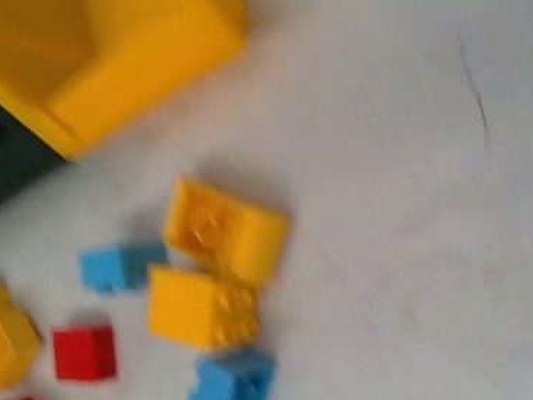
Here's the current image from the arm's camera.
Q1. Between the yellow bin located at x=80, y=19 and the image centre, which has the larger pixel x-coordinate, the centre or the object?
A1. The centre

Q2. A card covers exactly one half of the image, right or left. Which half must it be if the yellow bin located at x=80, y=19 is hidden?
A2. Left

